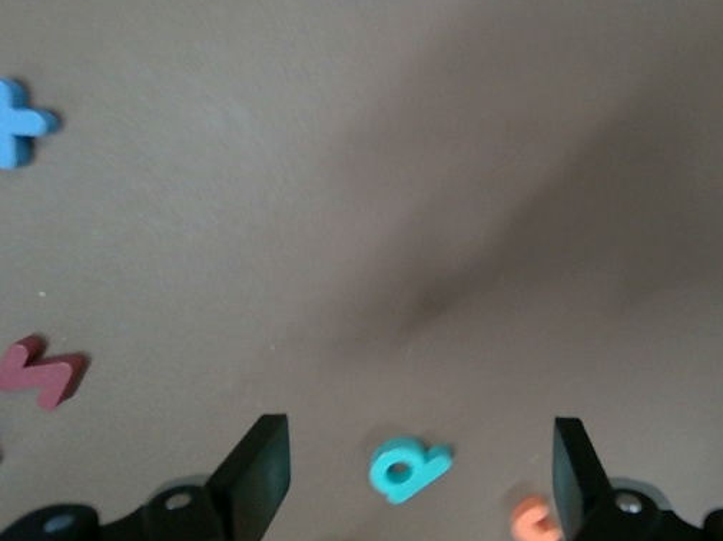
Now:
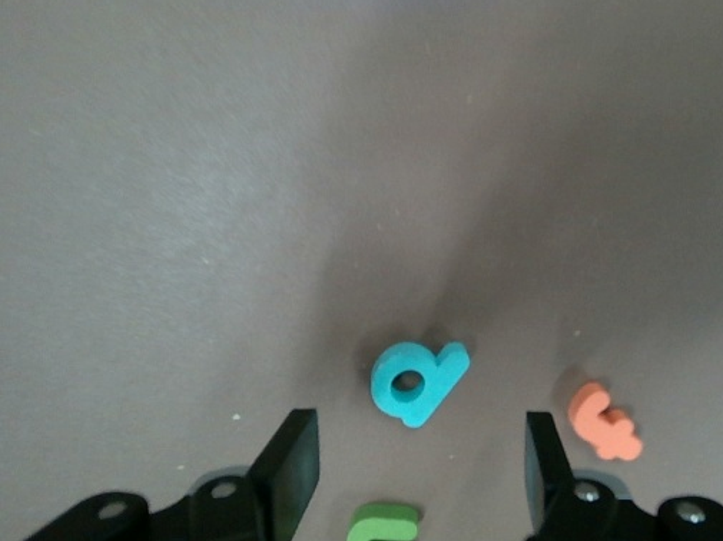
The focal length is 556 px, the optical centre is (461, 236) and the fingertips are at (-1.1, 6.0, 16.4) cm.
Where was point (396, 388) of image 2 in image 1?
[388, 473]
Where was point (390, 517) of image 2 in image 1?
out of view
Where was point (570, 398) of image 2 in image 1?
[514, 506]
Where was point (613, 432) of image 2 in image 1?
[542, 539]
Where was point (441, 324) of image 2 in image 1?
[433, 428]
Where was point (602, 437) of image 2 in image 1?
out of view
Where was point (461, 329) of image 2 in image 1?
[448, 434]
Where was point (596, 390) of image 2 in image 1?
[537, 504]
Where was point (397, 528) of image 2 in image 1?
out of view
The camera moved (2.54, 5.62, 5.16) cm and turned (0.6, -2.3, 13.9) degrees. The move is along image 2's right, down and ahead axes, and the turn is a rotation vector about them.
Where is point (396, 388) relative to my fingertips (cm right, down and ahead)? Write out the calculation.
Match in image 1: (388, 473)
Lens distortion: small
Corrected for the turn = (388, 473) rotated by (-0.6, 2.3, -13.9) degrees = (470, 487)
Parallax in y = 487 - 388 = 99 px
Pixels from centre = 487 - 236 = 251 px
Depth = (focal length * move down - pixels from centre * move ahead) / parallax = (556 * 5.62 - 251 * 5.16) / 99 = (3124.72 - 1295.16) / 99 = 1829.56 / 99 = 18.5 cm
Right of the camera = (x - centre x) * depth / focal length = (396 - 461) * 18.5 / 556 = -2.2 cm
Down from the camera = (y - centre y) * depth / focal length = (388 - 236) * 18.5 / 556 = 5.1 cm
Offset = (right, down, depth) - fingertips = (-2.2, 5.1, 18.5) - (-1.1, 6.0, 16.4) = (-1.1, -0.9, 2.1) cm
If I closed now, would that point be between the fingertips? no
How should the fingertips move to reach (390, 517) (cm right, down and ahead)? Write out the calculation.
Match in image 1: out of view, so can't triangulate
Depth: about 19.3 cm
Right of the camera = (x - centre x) * depth / focal length = (390 - 461) * 19.3 / 556 = -2.5 cm
Down from the camera = (y - centre y) * depth / focal length = (517 - 236) * 19.3 / 556 = 9.8 cm
Offset = (right, down, depth) - fingertips = (-2.5, 9.8, 19.3) - (-1.1, 6.0, 16.4) = (-1.4, 3.8, 2.9) cm
If I closed now, would that point be between the fingertips? no
